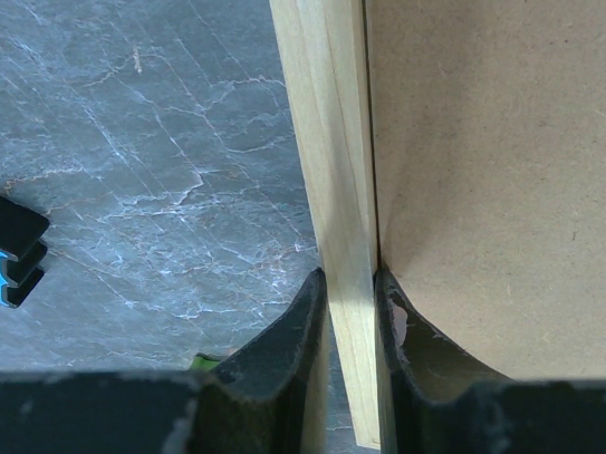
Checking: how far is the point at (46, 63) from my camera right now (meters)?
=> 0.132 meters.
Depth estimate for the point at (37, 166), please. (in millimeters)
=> 166 millimeters.
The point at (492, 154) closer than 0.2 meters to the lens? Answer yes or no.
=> Yes.
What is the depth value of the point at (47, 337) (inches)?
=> 10.9 inches.
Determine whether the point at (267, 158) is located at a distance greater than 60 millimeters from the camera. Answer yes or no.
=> Yes.
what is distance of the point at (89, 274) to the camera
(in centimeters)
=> 21.1 centimeters.
